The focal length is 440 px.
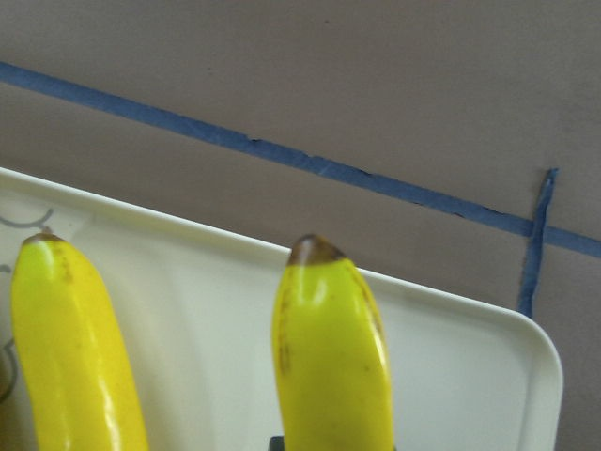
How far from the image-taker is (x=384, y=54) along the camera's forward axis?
0.245 meters

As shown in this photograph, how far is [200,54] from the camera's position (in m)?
0.231

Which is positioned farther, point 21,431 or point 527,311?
point 527,311

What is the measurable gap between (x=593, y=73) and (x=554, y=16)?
42 millimetres

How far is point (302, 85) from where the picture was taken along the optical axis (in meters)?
0.236

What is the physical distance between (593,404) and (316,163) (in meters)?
0.198

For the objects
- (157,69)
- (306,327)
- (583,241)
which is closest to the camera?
(306,327)

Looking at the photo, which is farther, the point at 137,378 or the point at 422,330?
the point at 422,330

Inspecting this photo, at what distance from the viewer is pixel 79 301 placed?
0.178 metres

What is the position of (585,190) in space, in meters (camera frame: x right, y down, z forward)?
(0.164, -0.022, 0.251)

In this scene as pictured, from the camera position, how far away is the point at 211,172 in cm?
22.4

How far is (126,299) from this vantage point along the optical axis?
0.685 ft

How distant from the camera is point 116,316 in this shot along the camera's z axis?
208 mm

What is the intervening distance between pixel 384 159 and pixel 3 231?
192 mm

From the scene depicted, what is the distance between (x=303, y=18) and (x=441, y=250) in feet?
0.485

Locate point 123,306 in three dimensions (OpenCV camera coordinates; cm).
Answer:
(-8.5, 3.8, 20.8)

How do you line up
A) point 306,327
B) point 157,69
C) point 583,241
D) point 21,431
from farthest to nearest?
point 583,241, point 157,69, point 21,431, point 306,327

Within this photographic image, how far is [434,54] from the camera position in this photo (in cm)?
24.9

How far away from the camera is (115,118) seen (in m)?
0.221

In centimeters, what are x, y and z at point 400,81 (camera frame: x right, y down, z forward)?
(5.6, -8.2, 24.4)

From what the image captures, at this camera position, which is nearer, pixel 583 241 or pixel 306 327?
pixel 306 327

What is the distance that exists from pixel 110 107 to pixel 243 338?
0.134 m

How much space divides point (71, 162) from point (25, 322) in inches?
3.25
